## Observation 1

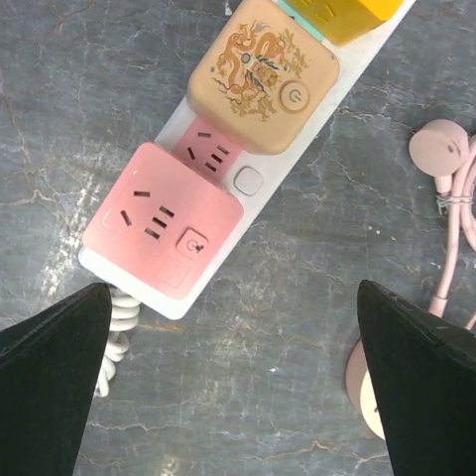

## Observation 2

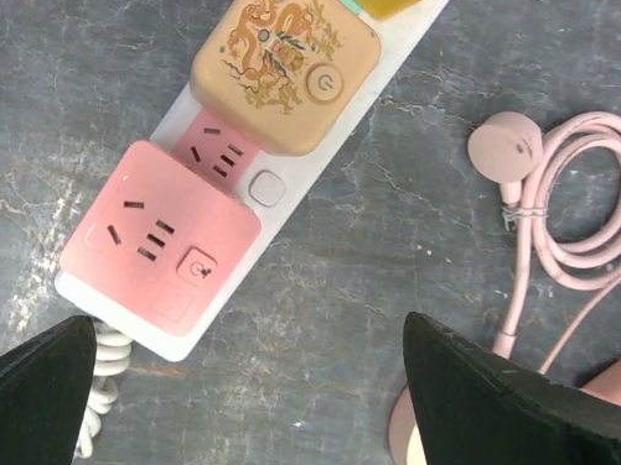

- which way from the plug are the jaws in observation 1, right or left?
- Right
